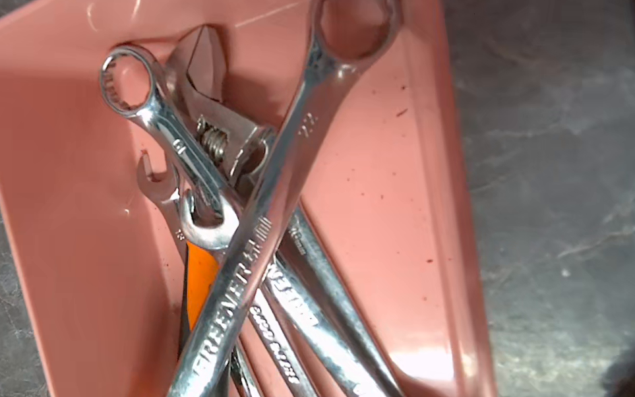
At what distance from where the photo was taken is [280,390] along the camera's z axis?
0.755 ft

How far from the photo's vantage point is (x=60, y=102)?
186mm

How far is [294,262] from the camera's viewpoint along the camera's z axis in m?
0.207

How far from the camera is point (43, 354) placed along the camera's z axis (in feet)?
0.518

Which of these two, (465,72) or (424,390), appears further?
(424,390)

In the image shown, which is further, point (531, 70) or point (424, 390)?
point (424, 390)

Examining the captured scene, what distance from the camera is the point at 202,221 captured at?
0.195 m

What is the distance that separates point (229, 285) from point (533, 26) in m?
0.140

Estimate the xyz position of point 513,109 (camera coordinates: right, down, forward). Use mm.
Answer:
(67, -30, 190)

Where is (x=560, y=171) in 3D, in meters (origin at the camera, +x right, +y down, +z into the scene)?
(0.083, -0.009, 0.191)

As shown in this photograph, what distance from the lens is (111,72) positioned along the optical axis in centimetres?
19.6

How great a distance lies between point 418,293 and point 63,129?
17.4cm

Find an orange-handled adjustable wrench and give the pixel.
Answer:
[204,278]

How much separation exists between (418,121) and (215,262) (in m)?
0.102

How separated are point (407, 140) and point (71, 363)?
0.544 ft

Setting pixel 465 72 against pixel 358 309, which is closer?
pixel 465 72

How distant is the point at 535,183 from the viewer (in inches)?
7.62

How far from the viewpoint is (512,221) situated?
7.78 inches

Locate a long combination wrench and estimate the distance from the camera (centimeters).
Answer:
(253,250), 17.7 centimeters
